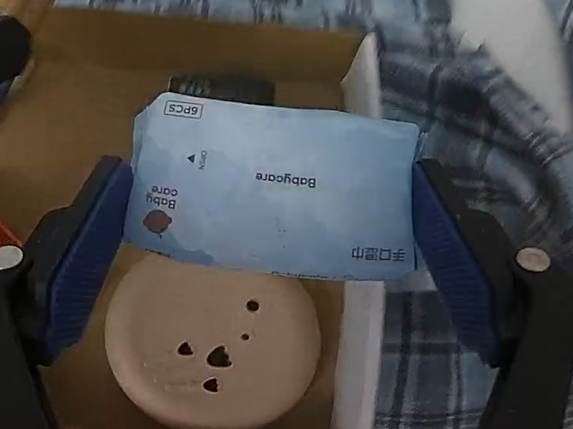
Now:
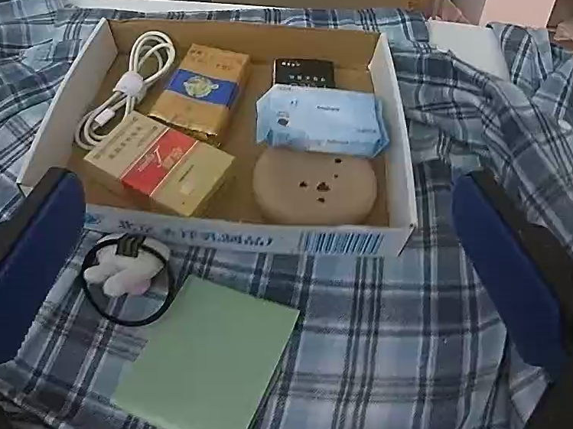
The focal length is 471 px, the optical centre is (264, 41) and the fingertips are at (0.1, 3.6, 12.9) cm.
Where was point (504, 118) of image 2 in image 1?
[570, 246]
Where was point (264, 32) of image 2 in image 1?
[165, 30]
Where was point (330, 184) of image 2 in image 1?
[231, 353]
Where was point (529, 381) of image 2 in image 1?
out of view
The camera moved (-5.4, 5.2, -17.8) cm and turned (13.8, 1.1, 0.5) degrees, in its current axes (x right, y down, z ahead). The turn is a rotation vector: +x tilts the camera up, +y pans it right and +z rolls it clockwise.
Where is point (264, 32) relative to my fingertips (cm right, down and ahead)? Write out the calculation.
Match in image 1: (165, 30)
Lens distortion: small
Corrected for the turn = (165, 30) rotated by (-13.8, -1.1, -0.5) degrees = (153, 146)
Parallax in y = 146 − 32 = 114 px
Pixels from centre = 146 − 41 = 105 px
Depth = (focal length × move down − pixels from centre × move ahead) ÷ parallax = (471 × 5.2 − 105 × (-17.8)) ÷ 114 = (2449.2 − (-1869)) ÷ 114 = 4318.2 ÷ 114 = 37.9 cm
Right of the camera = (x − centre x) × depth ÷ focal length = (264 − 264) × 37.9 ÷ 471 = 0.0 cm
Down from the camera = (y − centre y) × depth ÷ focal length = (32 − 41) × 37.9 ÷ 471 = -0.7 cm
From the fingertips = (right, down, depth) − fingertips = (0.0, -0.7, 37.9) − (0.1, 3.6, 12.9) = (-0.1, -4.3, 25.0) cm
Between the fingers? no
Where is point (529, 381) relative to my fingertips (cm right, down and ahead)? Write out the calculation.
Match in image 1: out of view, so can't triangulate
Depth by eye ≈ 17.3 cm
Right of the camera ≈ 14.3 cm
Down from the camera ≈ 18.3 cm
From the fingertips = (right, down, depth) − fingertips = (14.3, 18.3, 17.3) − (0.1, 3.6, 12.9) = (14.2, 14.7, 4.4) cm
Between the fingers? no
